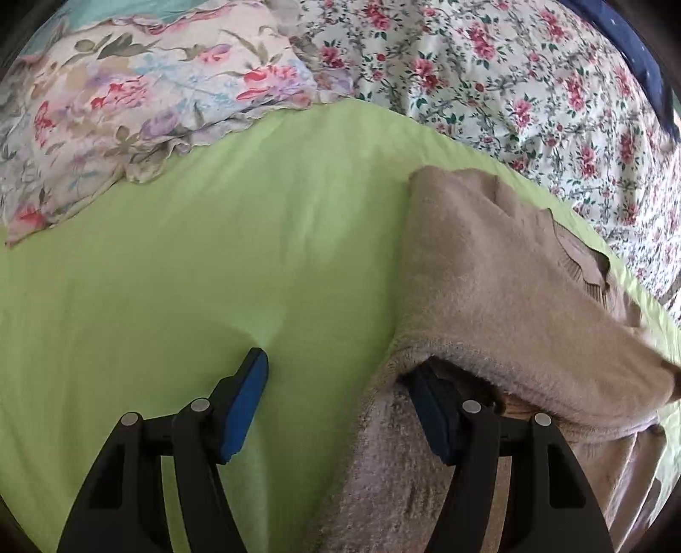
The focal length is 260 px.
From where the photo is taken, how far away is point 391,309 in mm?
143

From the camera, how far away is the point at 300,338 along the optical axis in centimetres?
12.7

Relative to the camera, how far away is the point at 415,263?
0.455 feet

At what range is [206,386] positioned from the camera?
10.5 cm

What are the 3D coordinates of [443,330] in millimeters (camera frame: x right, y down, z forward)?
(43, 18, 99)

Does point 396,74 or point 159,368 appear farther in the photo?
point 396,74

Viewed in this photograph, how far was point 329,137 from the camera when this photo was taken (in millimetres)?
217

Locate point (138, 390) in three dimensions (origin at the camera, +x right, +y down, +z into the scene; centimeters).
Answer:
(-9.7, 5.1, 9.5)

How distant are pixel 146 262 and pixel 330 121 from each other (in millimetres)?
217

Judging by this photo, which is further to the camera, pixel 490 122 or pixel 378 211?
pixel 490 122

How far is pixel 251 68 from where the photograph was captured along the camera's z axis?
7.55 inches

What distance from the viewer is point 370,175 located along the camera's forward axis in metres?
0.20

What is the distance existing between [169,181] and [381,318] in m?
0.20

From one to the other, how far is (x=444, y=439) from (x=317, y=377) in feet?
0.22

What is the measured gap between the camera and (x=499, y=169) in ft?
0.87

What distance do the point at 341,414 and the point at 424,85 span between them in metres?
0.34

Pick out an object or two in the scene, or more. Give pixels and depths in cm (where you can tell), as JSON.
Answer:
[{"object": "beige fuzzy sweater", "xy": [476, 272], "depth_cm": 12.3}, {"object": "lime green sheet", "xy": [212, 255], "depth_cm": 14.4}, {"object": "pastel floral pillow", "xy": [127, 106]}]

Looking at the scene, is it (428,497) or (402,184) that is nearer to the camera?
(428,497)
